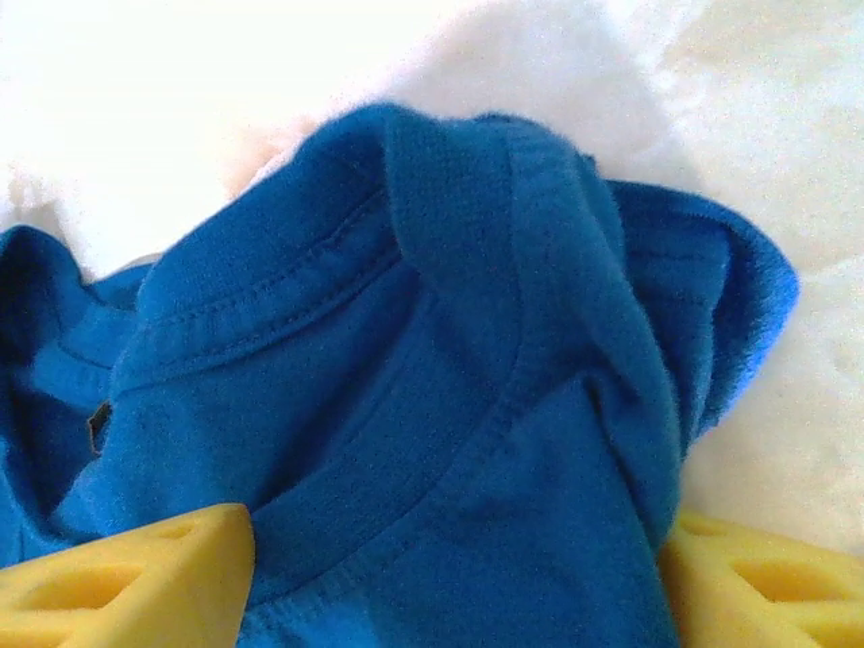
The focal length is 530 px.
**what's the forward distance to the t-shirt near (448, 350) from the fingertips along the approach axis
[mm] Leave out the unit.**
6

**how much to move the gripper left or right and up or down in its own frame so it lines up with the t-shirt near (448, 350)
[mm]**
right 2, up 33

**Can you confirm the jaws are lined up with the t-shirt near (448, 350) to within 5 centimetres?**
yes

